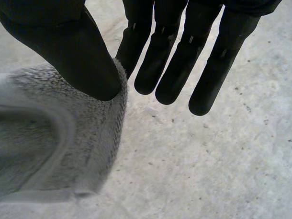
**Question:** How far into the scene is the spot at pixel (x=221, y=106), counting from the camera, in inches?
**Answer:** 25.3 in.

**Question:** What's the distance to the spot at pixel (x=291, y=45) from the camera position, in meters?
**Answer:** 0.746 m.

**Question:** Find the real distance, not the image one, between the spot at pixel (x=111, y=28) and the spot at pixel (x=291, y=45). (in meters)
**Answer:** 0.699 m.

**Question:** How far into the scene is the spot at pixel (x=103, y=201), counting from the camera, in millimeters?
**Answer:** 524 mm.

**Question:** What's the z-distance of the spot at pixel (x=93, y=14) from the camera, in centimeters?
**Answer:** 66.7 cm.

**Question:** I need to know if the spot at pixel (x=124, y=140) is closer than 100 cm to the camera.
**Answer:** Yes.

